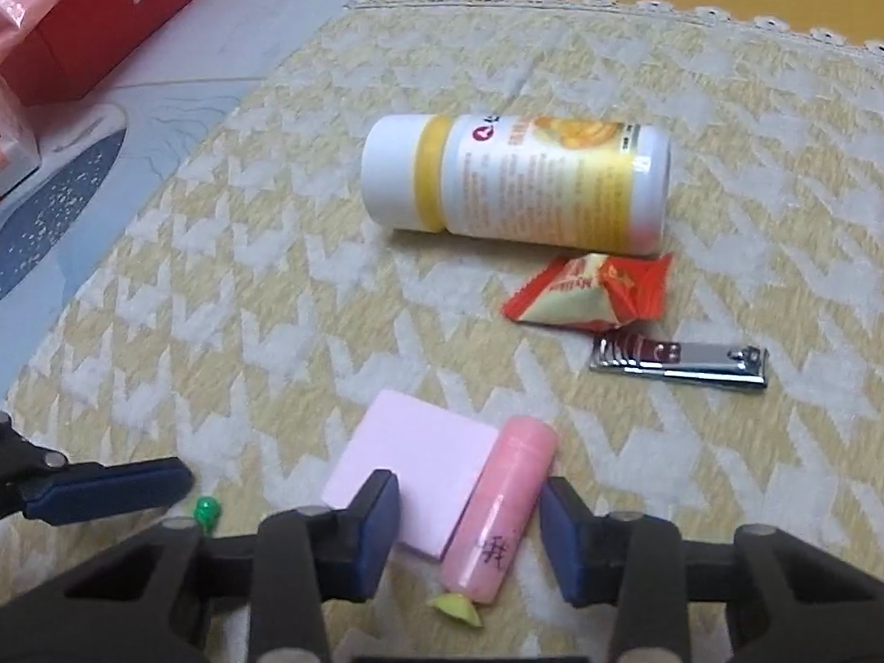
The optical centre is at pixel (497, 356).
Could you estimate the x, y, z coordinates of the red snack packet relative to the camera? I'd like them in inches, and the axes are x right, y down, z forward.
(1.5, -0.7, 7.2)

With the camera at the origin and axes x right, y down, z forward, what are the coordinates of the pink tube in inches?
(0.1, 2.2, 6.0)

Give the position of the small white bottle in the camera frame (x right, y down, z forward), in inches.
(1.3, -2.0, 7.4)

